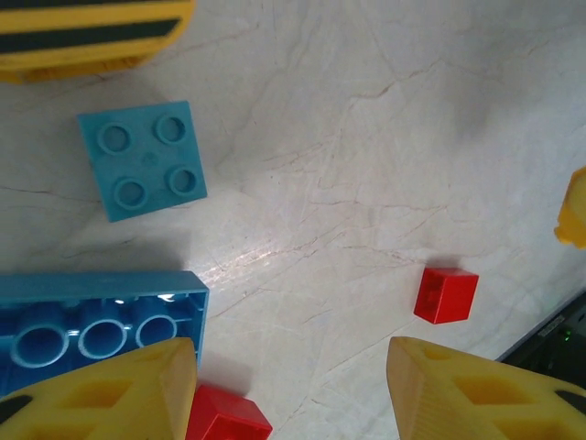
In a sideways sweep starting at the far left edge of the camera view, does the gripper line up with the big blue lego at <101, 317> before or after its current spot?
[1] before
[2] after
1
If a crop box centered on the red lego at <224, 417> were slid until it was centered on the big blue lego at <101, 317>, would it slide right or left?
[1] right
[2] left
2
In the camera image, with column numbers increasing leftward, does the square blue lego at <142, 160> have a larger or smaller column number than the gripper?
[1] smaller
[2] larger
2
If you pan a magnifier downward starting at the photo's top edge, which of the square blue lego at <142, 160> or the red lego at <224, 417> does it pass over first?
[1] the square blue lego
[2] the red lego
1
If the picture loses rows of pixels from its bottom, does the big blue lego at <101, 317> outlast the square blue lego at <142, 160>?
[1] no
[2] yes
1
